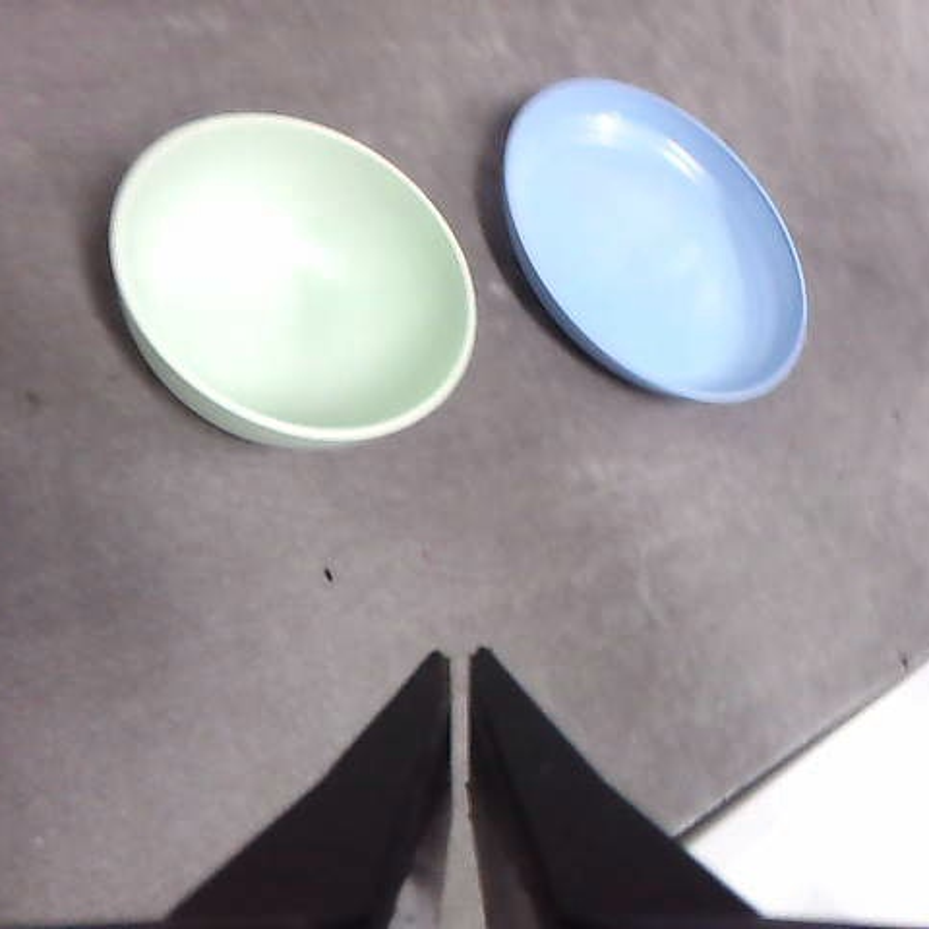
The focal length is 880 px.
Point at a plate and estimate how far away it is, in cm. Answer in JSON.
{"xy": [655, 237], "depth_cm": 50.7}
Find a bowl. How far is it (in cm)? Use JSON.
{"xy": [295, 277], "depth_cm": 38.2}
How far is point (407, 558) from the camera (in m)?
0.362
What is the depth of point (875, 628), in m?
0.476
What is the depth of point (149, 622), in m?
0.306
